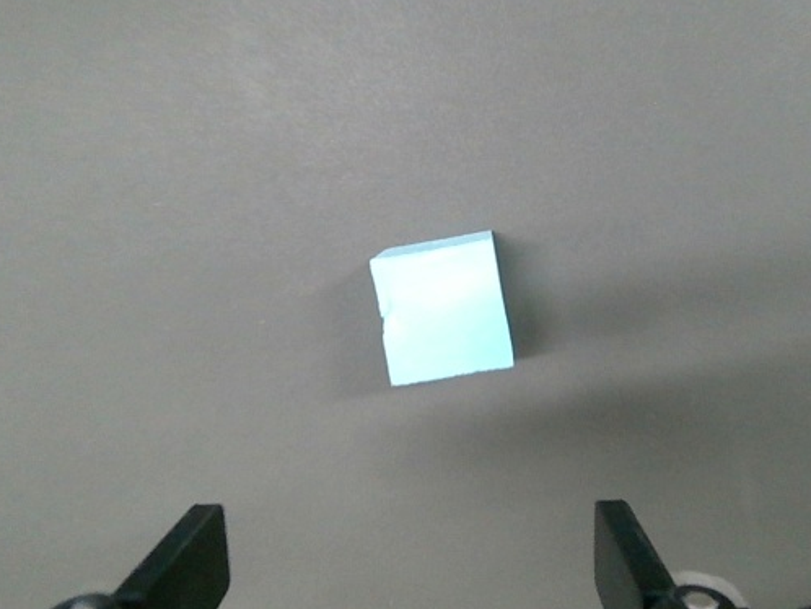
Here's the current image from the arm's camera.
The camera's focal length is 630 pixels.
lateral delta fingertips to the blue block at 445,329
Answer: 7 mm to the right
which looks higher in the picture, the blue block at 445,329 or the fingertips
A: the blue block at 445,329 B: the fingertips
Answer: A: the blue block at 445,329
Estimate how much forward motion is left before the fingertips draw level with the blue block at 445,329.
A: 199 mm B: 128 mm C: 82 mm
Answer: B: 128 mm
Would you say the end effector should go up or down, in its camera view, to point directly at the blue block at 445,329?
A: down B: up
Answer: B: up
